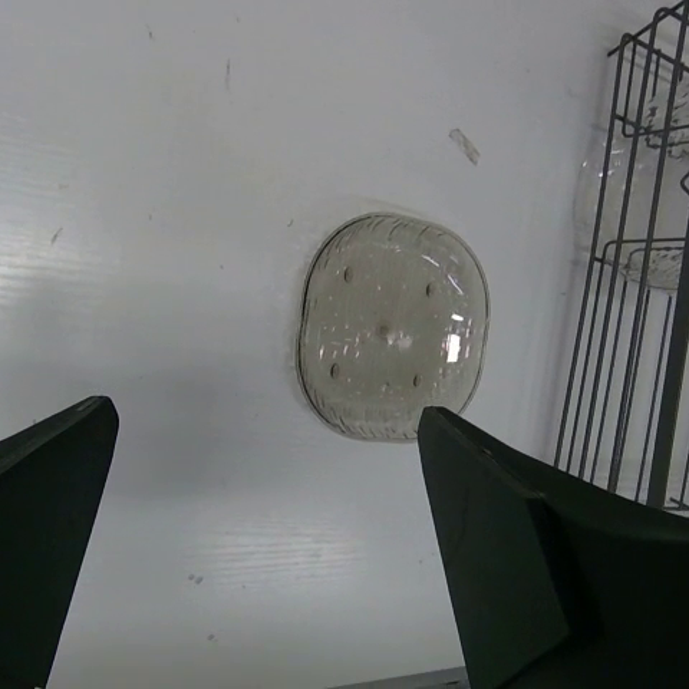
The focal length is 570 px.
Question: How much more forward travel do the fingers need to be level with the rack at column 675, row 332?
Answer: Still 13.5 centimetres.

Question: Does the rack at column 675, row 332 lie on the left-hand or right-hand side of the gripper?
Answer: Hmm, right.

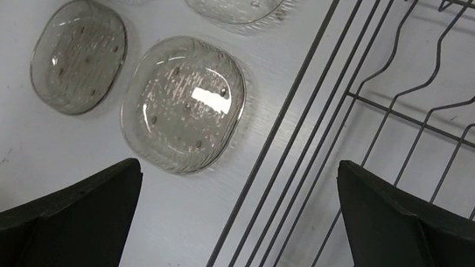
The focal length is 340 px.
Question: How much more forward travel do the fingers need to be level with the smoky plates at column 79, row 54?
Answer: Still 27.5 centimetres.

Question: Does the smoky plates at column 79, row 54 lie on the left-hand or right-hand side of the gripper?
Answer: Hmm, left.

